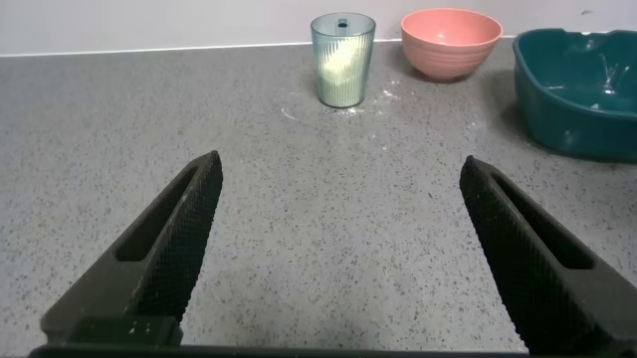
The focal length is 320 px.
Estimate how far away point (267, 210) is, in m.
0.34
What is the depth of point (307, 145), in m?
0.42
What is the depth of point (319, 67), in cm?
43.5
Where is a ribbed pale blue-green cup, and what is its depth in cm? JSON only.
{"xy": [334, 80], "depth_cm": 43.4}
